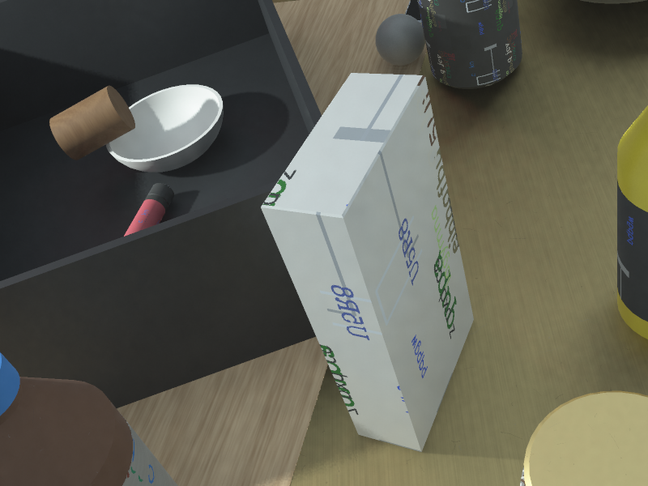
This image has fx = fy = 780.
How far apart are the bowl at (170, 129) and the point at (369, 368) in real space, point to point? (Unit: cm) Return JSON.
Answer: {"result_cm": 38.9}
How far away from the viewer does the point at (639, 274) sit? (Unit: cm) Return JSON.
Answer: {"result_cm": 39.4}
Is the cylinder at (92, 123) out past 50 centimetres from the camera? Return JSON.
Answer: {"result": true}
